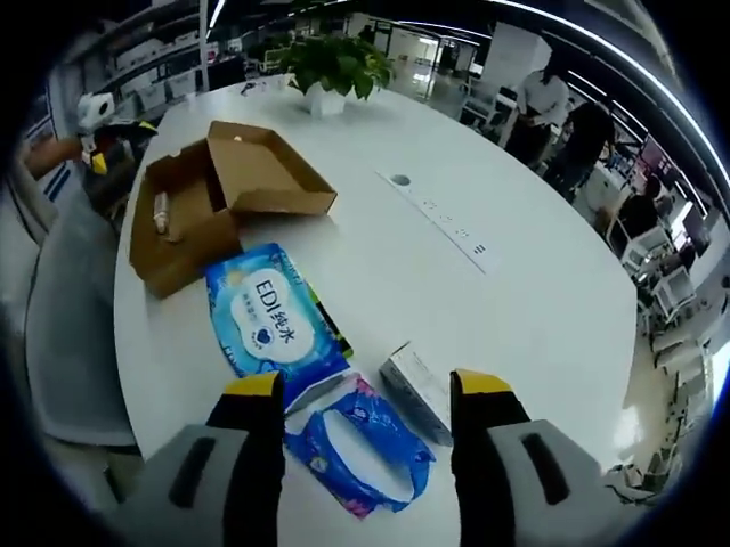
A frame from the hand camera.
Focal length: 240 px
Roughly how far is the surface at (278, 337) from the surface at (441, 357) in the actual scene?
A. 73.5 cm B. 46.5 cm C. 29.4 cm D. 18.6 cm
D.
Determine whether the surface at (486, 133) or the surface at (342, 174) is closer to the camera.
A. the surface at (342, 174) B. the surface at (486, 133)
A.
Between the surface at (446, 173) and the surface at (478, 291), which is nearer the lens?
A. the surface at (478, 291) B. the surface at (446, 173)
A.
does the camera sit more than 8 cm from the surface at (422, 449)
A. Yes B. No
A.
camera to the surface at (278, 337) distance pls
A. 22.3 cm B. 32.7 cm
A.
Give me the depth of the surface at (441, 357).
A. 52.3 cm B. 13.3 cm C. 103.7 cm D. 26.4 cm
D.
